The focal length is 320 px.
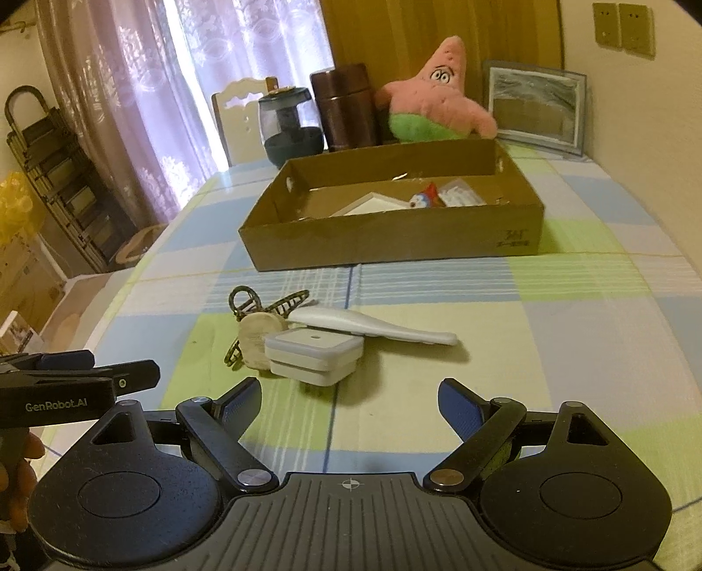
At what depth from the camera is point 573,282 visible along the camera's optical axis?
0.29 meters

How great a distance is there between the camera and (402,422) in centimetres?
23.0

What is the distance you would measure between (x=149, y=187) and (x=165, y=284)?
1712mm

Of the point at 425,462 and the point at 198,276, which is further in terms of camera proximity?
the point at 198,276

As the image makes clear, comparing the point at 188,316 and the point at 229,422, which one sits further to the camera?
the point at 188,316

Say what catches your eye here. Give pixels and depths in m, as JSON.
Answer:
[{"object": "carton", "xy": [395, 236], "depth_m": 0.336}, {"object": "white box", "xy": [314, 352], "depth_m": 0.225}]

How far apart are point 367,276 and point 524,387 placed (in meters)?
0.20

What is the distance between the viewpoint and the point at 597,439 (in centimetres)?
6.3

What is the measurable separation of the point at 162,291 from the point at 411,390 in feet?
1.19

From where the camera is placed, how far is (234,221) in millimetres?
514

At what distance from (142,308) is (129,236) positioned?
6.730ft

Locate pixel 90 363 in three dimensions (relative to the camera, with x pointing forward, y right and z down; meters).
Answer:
(0.191, -0.200, 0.046)

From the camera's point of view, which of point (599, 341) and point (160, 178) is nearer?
point (599, 341)

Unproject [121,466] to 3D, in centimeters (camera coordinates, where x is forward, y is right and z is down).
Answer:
(5.0, -4.8, 3.4)

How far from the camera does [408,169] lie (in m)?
0.48

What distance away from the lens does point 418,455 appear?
8.25 inches

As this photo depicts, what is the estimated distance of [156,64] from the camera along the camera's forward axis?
1111 mm

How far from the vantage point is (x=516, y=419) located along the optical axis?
0.08 metres
